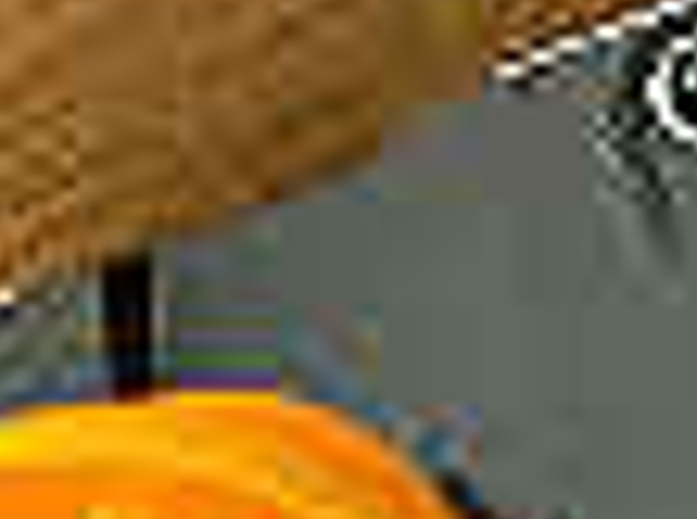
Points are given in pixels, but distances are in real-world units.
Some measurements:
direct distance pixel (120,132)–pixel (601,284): 21 inches.
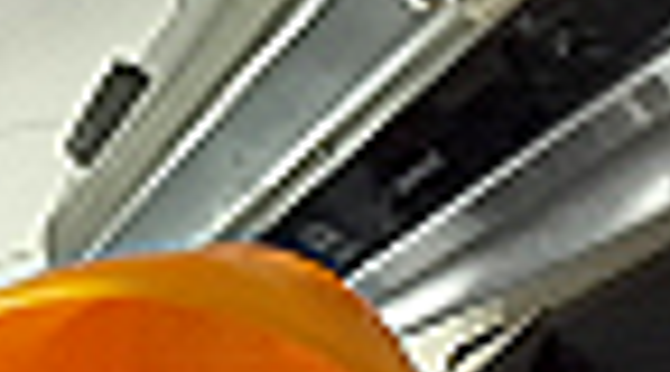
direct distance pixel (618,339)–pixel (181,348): 22 inches.
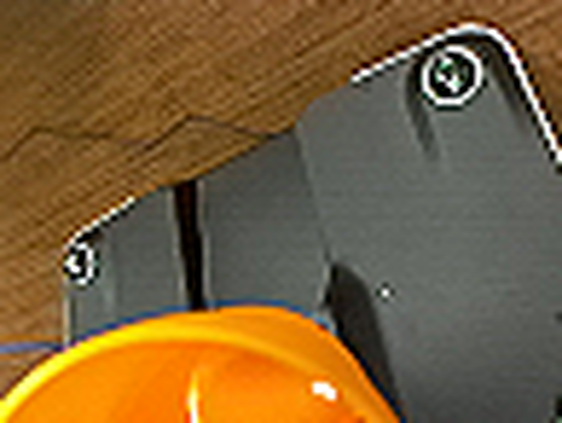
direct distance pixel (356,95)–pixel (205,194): 10 inches.
